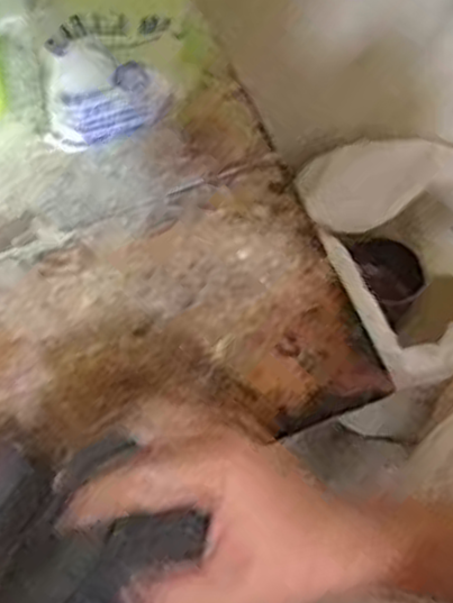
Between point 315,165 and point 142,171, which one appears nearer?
point 142,171

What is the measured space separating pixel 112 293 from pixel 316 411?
0.163m

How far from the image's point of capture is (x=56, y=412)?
59.2 cm

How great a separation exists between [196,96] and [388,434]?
65.8cm

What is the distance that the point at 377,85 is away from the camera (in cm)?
105.1

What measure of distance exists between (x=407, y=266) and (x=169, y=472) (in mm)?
897

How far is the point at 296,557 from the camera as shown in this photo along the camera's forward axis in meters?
0.454

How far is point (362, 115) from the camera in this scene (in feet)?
3.544

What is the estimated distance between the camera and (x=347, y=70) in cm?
103.2

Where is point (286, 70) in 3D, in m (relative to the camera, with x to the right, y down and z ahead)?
(0.069, -0.268, 1.001)

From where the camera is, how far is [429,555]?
17.96 inches

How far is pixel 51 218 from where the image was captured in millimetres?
639

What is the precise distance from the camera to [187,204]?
657 mm

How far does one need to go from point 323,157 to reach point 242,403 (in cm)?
58.4

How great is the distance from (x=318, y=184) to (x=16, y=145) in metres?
0.569

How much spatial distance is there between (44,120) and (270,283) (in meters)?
0.214

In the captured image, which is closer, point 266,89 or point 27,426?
point 27,426

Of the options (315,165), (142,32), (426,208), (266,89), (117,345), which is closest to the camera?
(142,32)

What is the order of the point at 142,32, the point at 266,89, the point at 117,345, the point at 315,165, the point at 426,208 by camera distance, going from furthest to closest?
the point at 426,208, the point at 315,165, the point at 266,89, the point at 117,345, the point at 142,32

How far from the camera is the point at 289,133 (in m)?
1.086

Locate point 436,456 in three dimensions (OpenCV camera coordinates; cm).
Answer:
(22.1, 16.2, 97.6)

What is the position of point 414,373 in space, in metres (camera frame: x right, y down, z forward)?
(0.219, 0.082, 1.068)

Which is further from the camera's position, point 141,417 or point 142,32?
point 142,32
